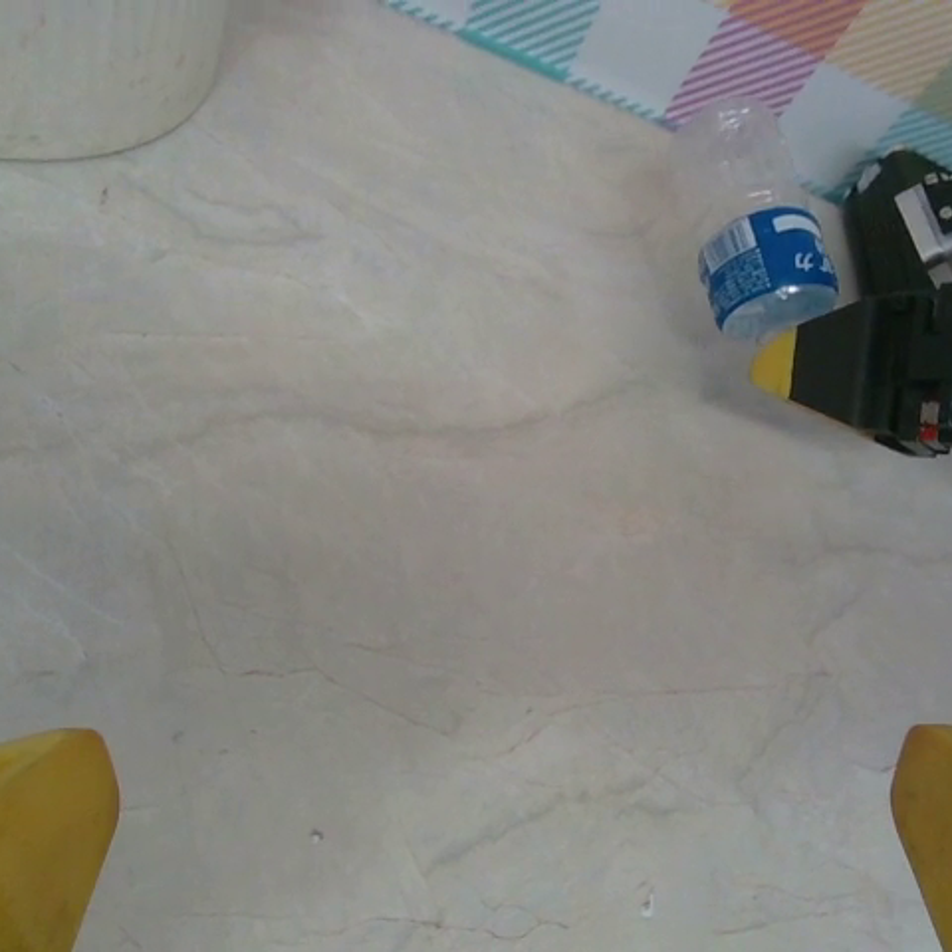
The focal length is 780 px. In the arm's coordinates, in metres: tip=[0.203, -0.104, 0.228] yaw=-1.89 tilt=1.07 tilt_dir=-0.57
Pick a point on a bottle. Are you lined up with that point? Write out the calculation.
Bottle: pixel (766, 266)
Where the gripper would land, going straight down: (243, 901)
Gap right in the picture ≈ 0.210 m
Gap up in the picture ≈ 0.295 m
Picture right, in the arm's axes = (cos(yaw), sin(yaw)) = (cos(-1.89), sin(-1.89)) = (-0.314, -0.949)
Picture up, in the arm's axes = (-sin(yaw), cos(yaw)) = (0.949, -0.314)
Move = gap right × picture right + gap up × picture up = 0.210 × (-0.314, -0.949) + 0.295 × (0.949, -0.314) = (0.214, -0.292) m
Target = tip + move = (0.203, -0.104) + (0.214, -0.292) = (0.417, -0.396) m
Length of the move = √(0.214² + (-0.292)²) = 0.362 m
Lined up (within 0.02 m)? 0.362 ≥ 0.02, so no
